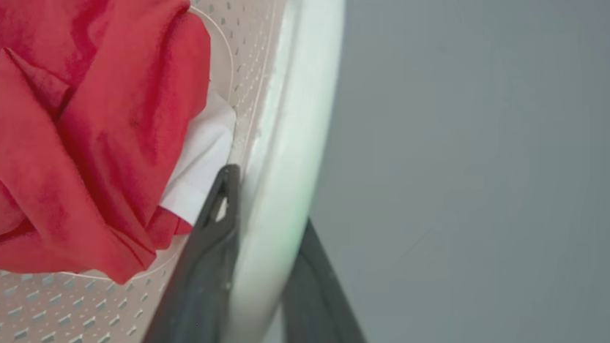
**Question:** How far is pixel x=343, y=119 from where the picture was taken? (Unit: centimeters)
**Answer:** approx. 46.2 centimeters

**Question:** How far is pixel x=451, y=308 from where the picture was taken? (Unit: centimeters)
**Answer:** approx. 45.9 centimeters

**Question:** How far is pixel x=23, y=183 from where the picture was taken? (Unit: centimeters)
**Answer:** approx. 15.4 centimeters

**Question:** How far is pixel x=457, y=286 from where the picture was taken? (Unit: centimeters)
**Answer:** approx. 46.3 centimeters

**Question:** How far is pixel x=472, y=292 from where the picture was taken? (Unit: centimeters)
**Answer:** approx. 46.5 centimeters

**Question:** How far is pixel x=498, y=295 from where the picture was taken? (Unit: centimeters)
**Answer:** approx. 47.1 centimeters

